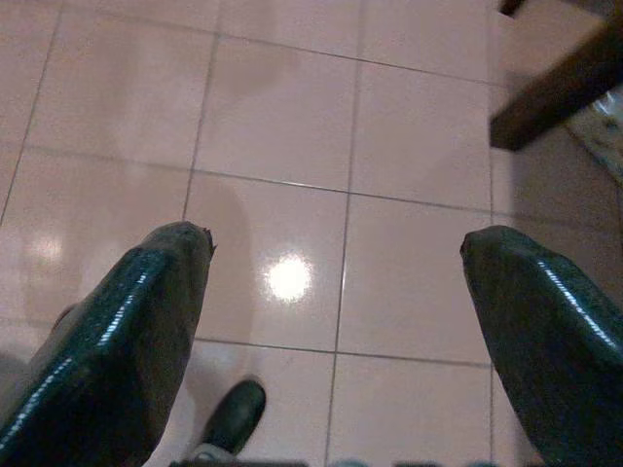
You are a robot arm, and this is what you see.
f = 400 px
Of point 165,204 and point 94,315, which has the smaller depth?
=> point 94,315
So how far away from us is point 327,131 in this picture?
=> roughly 30.9 inches
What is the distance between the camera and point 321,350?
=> roughly 26.5 inches
